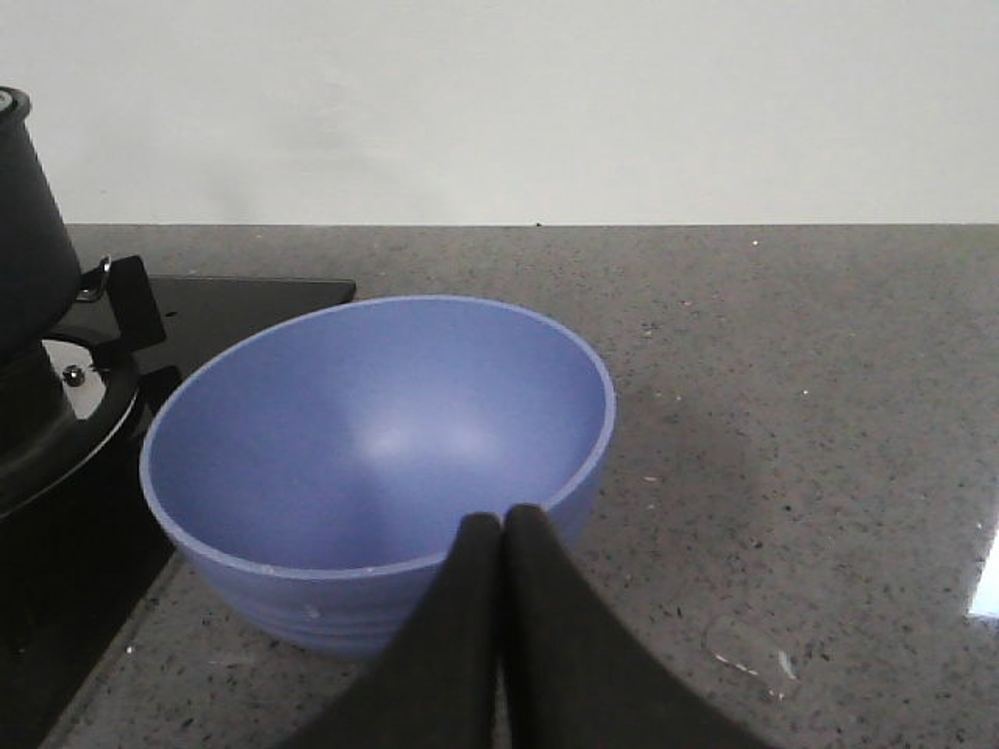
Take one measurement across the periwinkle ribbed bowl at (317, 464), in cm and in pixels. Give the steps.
Real size ≈ 14.1 cm
Opposite edges: (192, 563), (583, 341)
Size in pixels = √((583 − 192)² + (563 − 341)²) = 450 px
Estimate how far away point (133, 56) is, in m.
0.534
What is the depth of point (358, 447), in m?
0.316
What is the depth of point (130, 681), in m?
0.249
